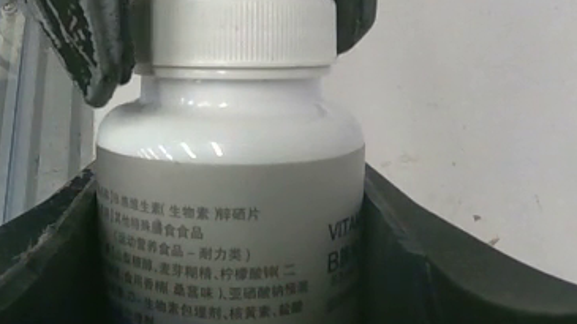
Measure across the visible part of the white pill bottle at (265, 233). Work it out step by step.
Real span ≈ 4.4 cm
Edge pixels: (101, 233), (359, 233)
Span in the image = 359 - 101 = 258 px
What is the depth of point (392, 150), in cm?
38.4
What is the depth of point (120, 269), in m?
0.103
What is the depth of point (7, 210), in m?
0.408
